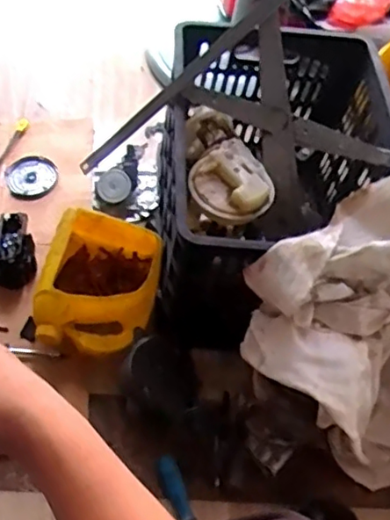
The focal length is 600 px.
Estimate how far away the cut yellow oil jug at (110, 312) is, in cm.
95.2
